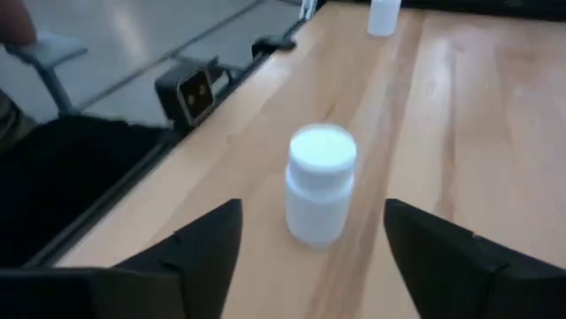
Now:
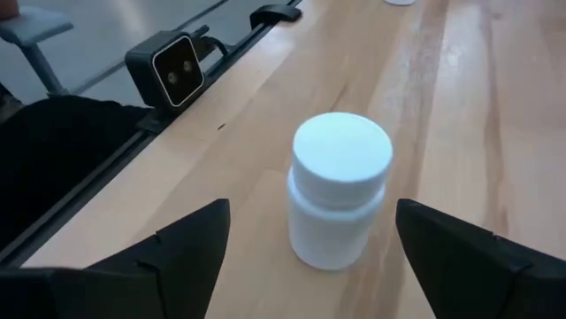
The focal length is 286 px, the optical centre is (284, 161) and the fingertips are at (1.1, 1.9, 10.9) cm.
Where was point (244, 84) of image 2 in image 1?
[248, 103]
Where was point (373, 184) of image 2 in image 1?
[344, 174]
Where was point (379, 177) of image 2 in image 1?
[348, 169]
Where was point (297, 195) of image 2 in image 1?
[293, 185]
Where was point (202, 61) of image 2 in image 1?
[213, 85]
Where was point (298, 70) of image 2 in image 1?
[293, 92]
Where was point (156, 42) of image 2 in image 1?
[179, 73]
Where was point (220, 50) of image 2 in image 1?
[226, 75]
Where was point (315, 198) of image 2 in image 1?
[305, 186]
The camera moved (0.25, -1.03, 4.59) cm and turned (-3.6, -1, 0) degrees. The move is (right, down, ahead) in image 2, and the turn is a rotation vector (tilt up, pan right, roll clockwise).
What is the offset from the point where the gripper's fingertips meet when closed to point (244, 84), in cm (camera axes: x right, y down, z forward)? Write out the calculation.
Match in image 1: (248, 103)
Lens distortion: small
Without the rotation = (248, 103) rotated by (3.6, 1, 0) degrees = (253, 84)
Shift in x = 253 − 244 = 9 px, too small to triangulate
Depth by eye ≈ 25.3 cm
Right of the camera = (x − centre x) × depth ÷ focal length = (244 − 284) × 25.3 ÷ 286 = -3.5 cm
Down from the camera = (y − centre y) × depth ÷ focal length = (84 − 161) × 25.3 ÷ 286 = -6.8 cm
From the fingertips = (right, down, depth) − fingertips = (-3.5, -6.8, 25.3) − (1.1, 1.9, 10.9) = (-4.6, -8.7, 14.4) cm
Would closing now pinch that exact spot? no
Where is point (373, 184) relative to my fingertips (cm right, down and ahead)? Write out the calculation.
Match in image 1: (344, 174)
Lens distortion: small
Without the rotation = (344, 174) rotated by (3.6, 1, 0) degrees = (349, 156)
Shift in y = 156 − 184 = -28 px
Pixels from centre = 156 − 161 = -5 px
Depth = (focal length × move down − pixels from centre × move ahead) ÷ shift = (286 × (-1.03) − (-5) × 4.59) ÷ (-28) = (-294.58 − (-22.95)) ÷ (-28) = -271.63 ÷ (-28) = 9.7 cm
Right of the camera = (x − centre x) × depth ÷ focal length = (373 − 284) × 9.7 ÷ 286 = 3.0 cm
Down from the camera = (y − centre y) × depth ÷ focal length = (184 − 161) × 9.7 ÷ 286 = 0.8 cm
From the fingertips = (right, down, depth) − fingertips = (3.0, 0.8, 9.7) − (1.1, 1.9, 10.9) = (1.9, -1.1, -1.2) cm
Would closing now pinch that exact spot? maybe
